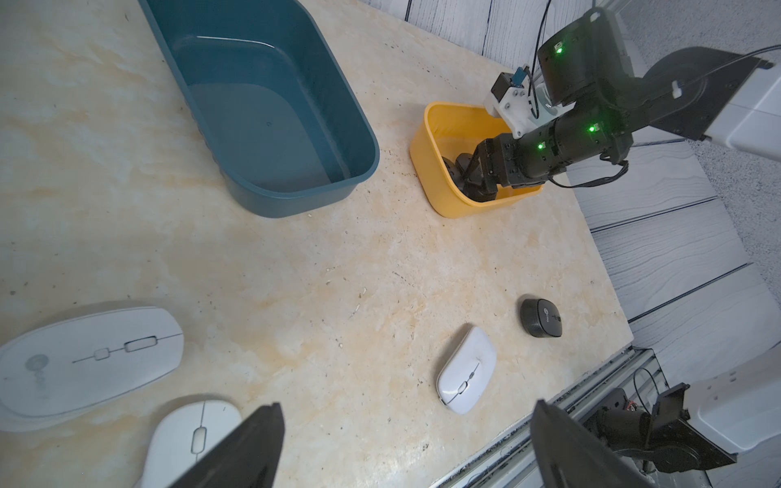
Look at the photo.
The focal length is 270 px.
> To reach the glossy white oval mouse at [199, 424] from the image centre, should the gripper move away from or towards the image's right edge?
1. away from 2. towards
1
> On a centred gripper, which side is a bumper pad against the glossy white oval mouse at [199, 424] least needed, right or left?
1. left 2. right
2
